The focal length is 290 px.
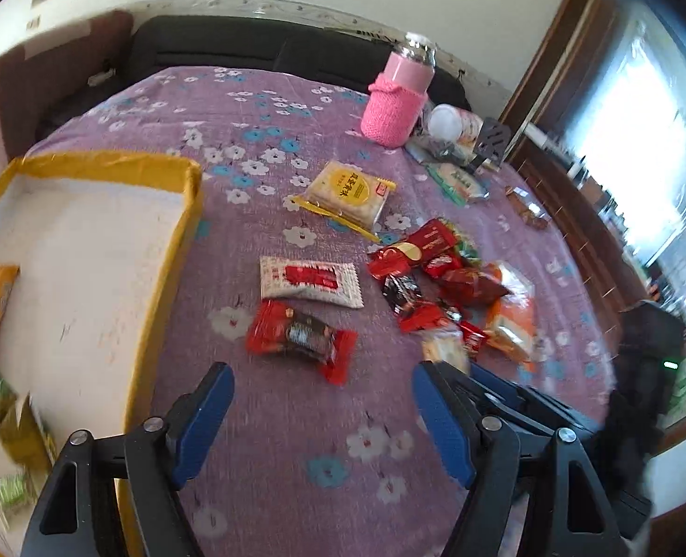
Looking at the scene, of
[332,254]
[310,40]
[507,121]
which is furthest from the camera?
[507,121]

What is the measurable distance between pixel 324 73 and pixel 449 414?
1449 mm

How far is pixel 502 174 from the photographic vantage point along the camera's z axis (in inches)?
21.78

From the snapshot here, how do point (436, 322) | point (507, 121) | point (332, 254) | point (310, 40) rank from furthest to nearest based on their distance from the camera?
point (507, 121), point (310, 40), point (332, 254), point (436, 322)

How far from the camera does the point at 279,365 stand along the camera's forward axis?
16.4 cm

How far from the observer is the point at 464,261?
254 millimetres

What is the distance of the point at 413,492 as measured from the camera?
5.43 inches

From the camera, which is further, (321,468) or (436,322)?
(436,322)

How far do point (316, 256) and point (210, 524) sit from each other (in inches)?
7.82

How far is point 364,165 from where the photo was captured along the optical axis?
0.337 metres

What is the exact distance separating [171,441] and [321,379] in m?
0.113

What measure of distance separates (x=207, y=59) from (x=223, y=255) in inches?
54.48

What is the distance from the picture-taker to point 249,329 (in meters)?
0.170

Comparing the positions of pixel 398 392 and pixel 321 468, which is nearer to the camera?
pixel 321 468

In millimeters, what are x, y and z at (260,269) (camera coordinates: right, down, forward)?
(-56, -7, 193)

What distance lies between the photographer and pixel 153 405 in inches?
4.73

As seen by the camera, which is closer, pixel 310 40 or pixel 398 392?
pixel 398 392

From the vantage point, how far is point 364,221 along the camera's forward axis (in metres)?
0.246

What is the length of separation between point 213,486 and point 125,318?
0.111 meters

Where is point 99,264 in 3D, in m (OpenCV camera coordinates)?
(-0.169, -0.012, 0.149)

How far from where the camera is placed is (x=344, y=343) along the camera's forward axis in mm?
175

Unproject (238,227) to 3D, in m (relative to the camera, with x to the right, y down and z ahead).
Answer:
(-0.082, -0.041, 0.216)

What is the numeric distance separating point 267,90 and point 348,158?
0.264 m
